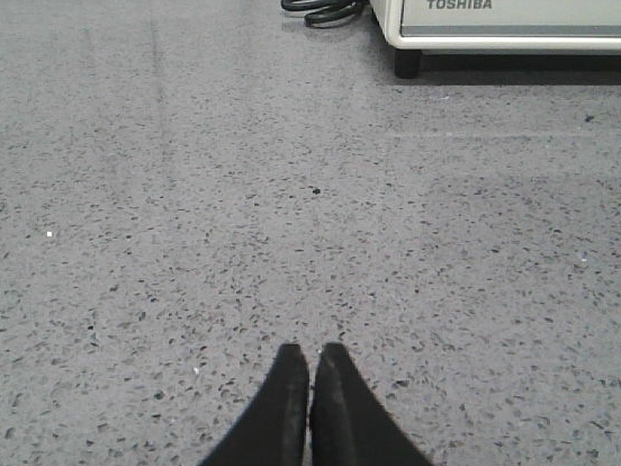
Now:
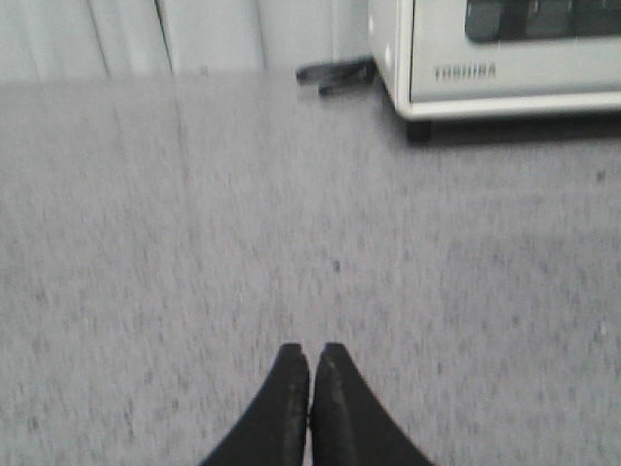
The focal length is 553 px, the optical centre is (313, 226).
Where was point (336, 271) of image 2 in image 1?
[316, 199]
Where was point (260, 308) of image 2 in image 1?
[235, 229]
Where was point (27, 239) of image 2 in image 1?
out of view
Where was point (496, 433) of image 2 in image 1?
[471, 355]
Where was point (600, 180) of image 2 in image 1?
[588, 123]
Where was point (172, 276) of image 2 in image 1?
[143, 194]
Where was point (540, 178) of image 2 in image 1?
[528, 117]
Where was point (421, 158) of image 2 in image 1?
[408, 92]
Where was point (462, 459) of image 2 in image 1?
[436, 378]
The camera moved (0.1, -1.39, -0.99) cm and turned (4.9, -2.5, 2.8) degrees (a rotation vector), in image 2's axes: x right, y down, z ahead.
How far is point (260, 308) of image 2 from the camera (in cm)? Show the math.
Same point in image 1: (235, 229)
Lens distortion: small
With the camera's turn undone = (235, 229) rotated by (-4.9, 2.5, -2.8) degrees = (261, 280)
Parallax in y = 280 - 308 = -28 px
Pixels from centre = 280 - 226 = 54 px
Depth = (focal length × move down - pixels from centre × move ahead) / parallax = (553 × (-1.39) - 54 × (-0.99)) / (-28) = (-768.67 - (-53.46)) / (-28) = -715.21 / (-28) = 25.5 cm
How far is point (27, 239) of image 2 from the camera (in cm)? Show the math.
Same point in image 1: out of view, so can't triangulate
Depth ≈ 31.8 cm
